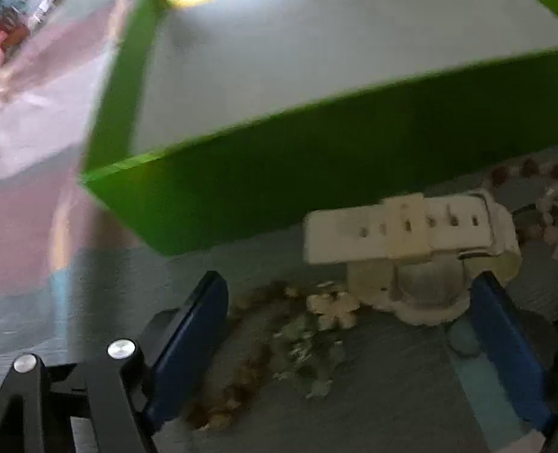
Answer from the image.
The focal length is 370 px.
how about the surface at (311, 434), is it farther than 9 centimeters from the camera
Write 1 for yes and 0 for no. 1
How far away does the surface at (372, 193) sit from the point where this was shot in centimetres? Tell me briefly. I'd say 17.6 centimeters.
Need depth of the surface at (109, 337) from the camera. Report lengths in centimetres. Tell me briefly. Looks like 18.0 centimeters.
Which one is farther, camera-wise: the surface at (283, 170) or the surface at (264, 234)? Tell me briefly. The surface at (264, 234) is the farther one.
